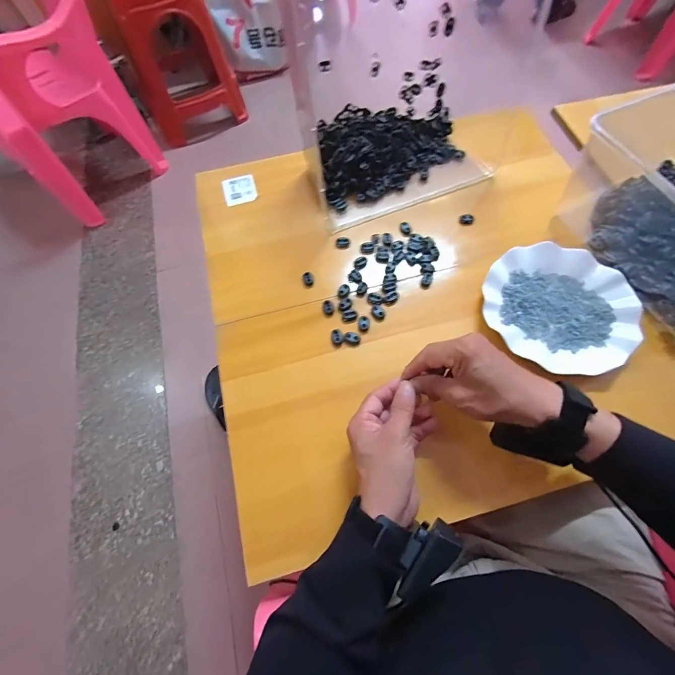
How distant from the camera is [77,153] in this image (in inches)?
61.78

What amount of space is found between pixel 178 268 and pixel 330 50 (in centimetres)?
86.4

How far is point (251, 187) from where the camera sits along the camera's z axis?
0.563 metres

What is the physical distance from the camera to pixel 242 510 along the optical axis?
36.8 centimetres

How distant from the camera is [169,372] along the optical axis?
0.964 meters

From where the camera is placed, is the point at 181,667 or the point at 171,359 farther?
the point at 171,359

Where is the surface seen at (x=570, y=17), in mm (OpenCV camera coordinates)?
(1168, -1599, 1726)

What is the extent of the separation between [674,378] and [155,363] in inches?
42.02

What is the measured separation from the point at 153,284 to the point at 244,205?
70.0cm

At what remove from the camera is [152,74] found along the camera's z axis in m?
1.194

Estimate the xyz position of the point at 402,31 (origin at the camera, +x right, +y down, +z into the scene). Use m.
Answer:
(0.091, -0.428, 0.483)

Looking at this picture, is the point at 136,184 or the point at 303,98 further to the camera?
the point at 136,184

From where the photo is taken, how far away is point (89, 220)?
1.182 metres

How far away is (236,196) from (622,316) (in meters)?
0.575

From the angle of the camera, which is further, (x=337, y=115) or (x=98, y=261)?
(x=98, y=261)

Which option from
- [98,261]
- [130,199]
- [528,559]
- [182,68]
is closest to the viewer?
[528,559]

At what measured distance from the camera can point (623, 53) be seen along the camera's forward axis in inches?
64.95

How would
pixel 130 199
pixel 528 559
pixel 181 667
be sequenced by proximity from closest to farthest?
pixel 528 559 → pixel 181 667 → pixel 130 199

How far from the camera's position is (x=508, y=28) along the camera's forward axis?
1.727 metres

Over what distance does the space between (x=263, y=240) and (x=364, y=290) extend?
167 millimetres

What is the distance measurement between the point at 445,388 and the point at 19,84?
1225 mm

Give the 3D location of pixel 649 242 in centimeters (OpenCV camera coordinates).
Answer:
(42.2, -12.8, 46.7)

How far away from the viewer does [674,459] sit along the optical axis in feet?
0.952
